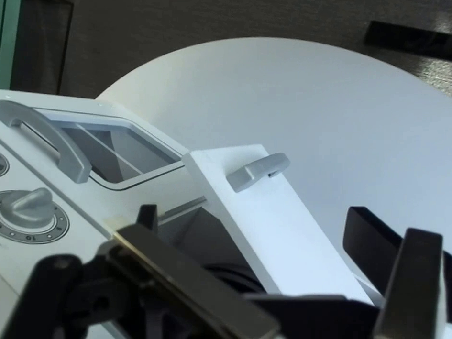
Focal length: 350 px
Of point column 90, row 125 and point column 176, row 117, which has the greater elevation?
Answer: point column 90, row 125
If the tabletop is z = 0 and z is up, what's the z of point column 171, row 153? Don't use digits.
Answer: twelve centimetres
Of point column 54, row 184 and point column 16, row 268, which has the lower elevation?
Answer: point column 54, row 184
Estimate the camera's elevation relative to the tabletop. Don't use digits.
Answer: fifty-six centimetres
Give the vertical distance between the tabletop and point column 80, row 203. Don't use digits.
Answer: thirty-five centimetres
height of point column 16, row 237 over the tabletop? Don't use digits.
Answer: forty-three centimetres
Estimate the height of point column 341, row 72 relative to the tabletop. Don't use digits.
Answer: zero centimetres
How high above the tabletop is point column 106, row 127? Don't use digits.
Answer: sixteen centimetres
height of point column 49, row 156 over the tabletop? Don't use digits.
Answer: thirty-three centimetres
